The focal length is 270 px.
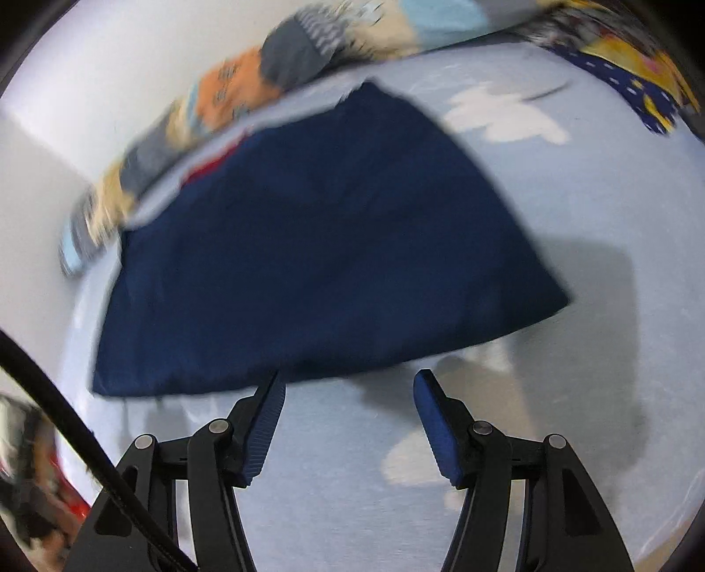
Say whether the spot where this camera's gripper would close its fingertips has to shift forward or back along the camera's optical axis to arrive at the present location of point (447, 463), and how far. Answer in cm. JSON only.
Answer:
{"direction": "back", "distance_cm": 6.1}

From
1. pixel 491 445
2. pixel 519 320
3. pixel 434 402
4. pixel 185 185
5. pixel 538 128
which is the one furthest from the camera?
pixel 185 185

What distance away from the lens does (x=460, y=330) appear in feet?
0.399

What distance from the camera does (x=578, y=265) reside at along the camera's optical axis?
121 mm

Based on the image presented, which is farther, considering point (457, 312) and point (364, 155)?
point (364, 155)

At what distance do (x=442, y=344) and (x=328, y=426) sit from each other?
8.0 centimetres

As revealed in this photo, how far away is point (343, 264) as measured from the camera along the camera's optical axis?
161 mm

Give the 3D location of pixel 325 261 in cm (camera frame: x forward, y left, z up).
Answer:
(16.7, 1.5, 2.6)

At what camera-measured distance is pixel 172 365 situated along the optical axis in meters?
0.190

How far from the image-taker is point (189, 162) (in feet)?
1.546

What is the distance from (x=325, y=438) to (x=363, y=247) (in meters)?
0.116

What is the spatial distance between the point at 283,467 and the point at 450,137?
0.843ft

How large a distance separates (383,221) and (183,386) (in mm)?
196

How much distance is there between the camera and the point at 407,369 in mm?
143

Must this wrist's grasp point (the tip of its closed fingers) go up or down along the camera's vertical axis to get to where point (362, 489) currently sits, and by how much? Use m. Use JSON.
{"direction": "down", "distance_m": 0.067}

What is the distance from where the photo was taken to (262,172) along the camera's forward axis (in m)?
0.250

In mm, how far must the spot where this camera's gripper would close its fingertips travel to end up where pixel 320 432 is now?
47

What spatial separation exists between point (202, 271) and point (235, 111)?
42.2 centimetres

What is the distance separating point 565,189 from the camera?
0.455 feet

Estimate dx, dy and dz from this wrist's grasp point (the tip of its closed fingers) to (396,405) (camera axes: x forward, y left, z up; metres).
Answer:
(0.009, -0.024, -0.019)

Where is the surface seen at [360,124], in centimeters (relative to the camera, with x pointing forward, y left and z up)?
(22.6, -1.0, 17.6)

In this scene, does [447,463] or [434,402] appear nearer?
[447,463]

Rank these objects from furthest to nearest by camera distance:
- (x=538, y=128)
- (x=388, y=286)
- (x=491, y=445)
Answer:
1. (x=538, y=128)
2. (x=388, y=286)
3. (x=491, y=445)

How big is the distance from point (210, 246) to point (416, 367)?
209 millimetres

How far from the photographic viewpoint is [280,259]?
0.605 feet

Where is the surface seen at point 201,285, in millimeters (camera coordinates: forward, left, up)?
(212, 130, 15)
